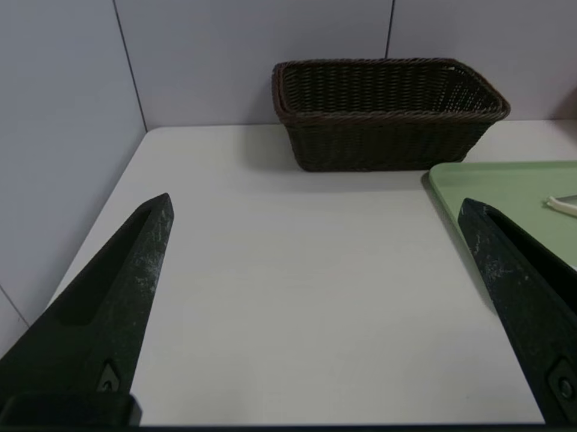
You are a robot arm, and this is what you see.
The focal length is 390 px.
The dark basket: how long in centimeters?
27.4
